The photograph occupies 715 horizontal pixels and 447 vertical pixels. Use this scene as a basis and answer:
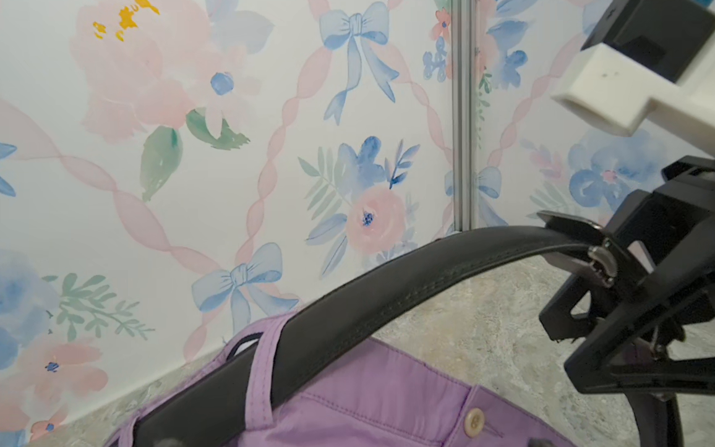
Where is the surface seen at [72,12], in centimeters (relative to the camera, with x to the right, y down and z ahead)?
(-30.0, -20.8, 43.3)

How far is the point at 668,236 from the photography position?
0.611 feet

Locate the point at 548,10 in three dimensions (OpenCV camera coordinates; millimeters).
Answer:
(314, -327, 680)

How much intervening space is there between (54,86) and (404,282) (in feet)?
1.506

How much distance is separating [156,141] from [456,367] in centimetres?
44.7

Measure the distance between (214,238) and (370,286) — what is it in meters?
0.453

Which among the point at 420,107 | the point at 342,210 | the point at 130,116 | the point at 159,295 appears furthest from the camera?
the point at 420,107

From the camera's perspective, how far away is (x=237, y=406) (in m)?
0.170

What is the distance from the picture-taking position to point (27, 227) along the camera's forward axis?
1.454ft

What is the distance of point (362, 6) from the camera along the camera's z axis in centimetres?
66.3

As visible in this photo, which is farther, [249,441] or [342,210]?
[342,210]

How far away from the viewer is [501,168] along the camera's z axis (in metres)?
0.833

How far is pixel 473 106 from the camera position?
32.97 inches

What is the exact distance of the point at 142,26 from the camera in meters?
0.476

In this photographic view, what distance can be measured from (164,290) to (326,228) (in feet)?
0.861

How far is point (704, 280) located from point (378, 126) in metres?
0.611

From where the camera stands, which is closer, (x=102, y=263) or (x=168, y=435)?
(x=168, y=435)

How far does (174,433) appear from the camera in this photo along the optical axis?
0.173 metres

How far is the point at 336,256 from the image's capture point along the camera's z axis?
72.2 cm

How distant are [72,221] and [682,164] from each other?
0.550 meters

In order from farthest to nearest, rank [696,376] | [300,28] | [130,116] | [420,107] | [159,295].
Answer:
[420,107] > [300,28] > [159,295] > [130,116] > [696,376]

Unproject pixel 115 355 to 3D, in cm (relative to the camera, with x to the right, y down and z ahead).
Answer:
(-30.4, 15.5, 52.2)
